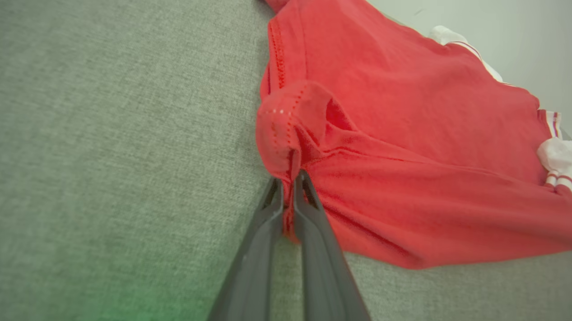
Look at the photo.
Q: The surface at 56,142 closer than 5 centimetres to the lens?
A. Yes B. No
A: B. No
Q: Let me know the depth of the surface at 355,106.
A. 6.7 centimetres B. 13.5 centimetres C. 27.2 centimetres
A: B. 13.5 centimetres
Q: Figure out whether the surface at 171,228 or the surface at 361,212 is nearer the camera.
A. the surface at 171,228 B. the surface at 361,212
A: A. the surface at 171,228
Q: In this picture, how far from the camera is the surface at 57,31?
A. 8.8 centimetres B. 17.1 centimetres
A: A. 8.8 centimetres
Q: Range to the surface at 320,222?
A. 3.2 centimetres B. 4.8 centimetres C. 2.2 centimetres D. 7.2 centimetres
A: D. 7.2 centimetres
Q: Need depth of the surface at 60,39 from the camera.
A. 12.7 centimetres B. 8.7 centimetres C. 27.1 centimetres D. 18.6 centimetres
A: B. 8.7 centimetres
